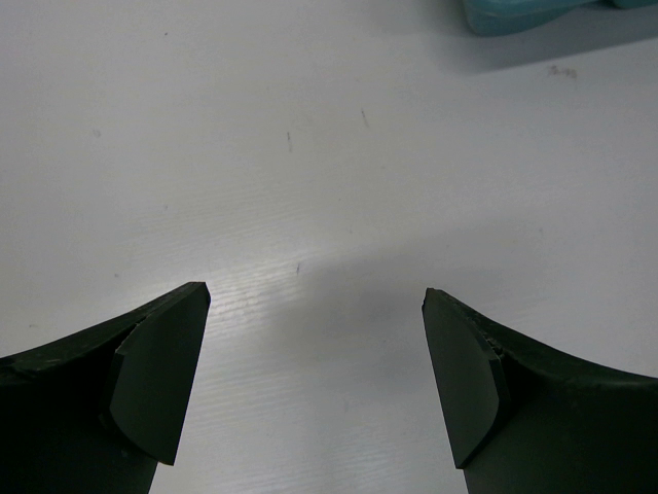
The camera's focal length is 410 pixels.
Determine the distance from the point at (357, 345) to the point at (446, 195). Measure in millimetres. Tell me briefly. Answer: My estimate is 139 mm.
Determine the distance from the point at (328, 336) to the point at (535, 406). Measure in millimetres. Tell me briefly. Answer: My estimate is 250 mm.
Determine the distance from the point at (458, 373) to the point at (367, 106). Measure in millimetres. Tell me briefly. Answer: My estimate is 268 mm.
